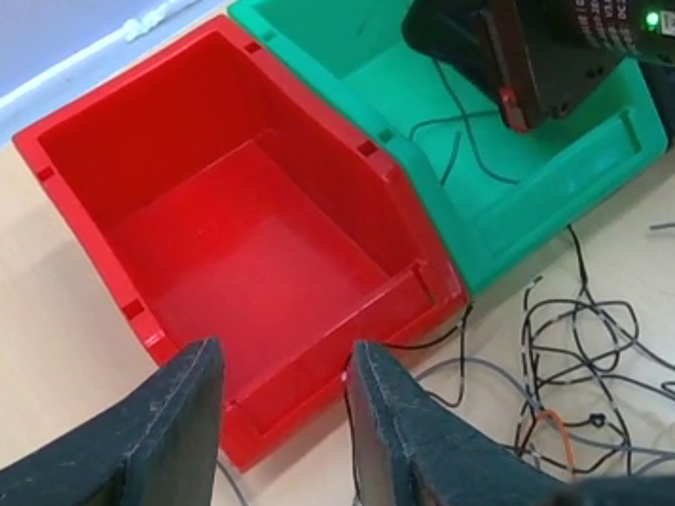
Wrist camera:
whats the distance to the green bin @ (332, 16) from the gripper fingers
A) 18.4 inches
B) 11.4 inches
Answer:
B) 11.4 inches
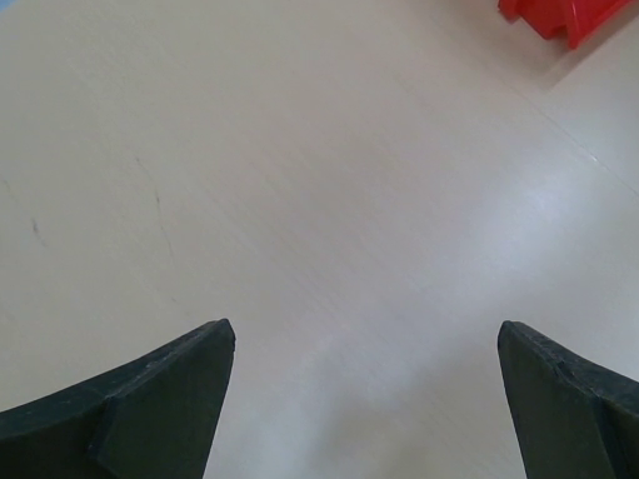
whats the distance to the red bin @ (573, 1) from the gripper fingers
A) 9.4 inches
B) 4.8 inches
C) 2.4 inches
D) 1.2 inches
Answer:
A) 9.4 inches
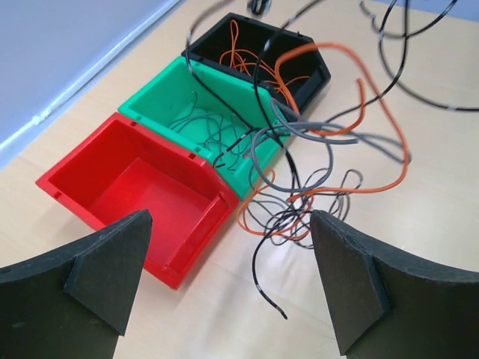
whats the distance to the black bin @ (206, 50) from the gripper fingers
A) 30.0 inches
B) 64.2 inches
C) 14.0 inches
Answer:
C) 14.0 inches
